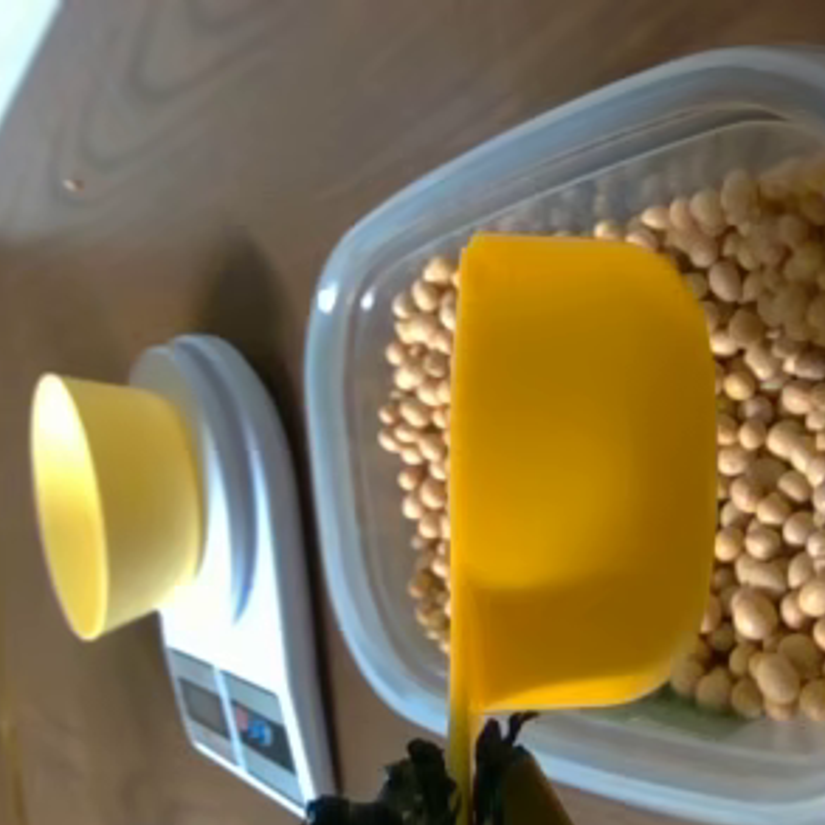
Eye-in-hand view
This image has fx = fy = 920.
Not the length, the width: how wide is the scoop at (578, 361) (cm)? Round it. 3 centimeters
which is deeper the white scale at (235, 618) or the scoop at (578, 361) The white scale
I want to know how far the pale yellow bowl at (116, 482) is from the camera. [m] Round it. 0.36 meters
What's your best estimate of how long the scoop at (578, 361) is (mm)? 55 millimeters
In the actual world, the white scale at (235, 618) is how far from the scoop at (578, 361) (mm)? 333 millimeters
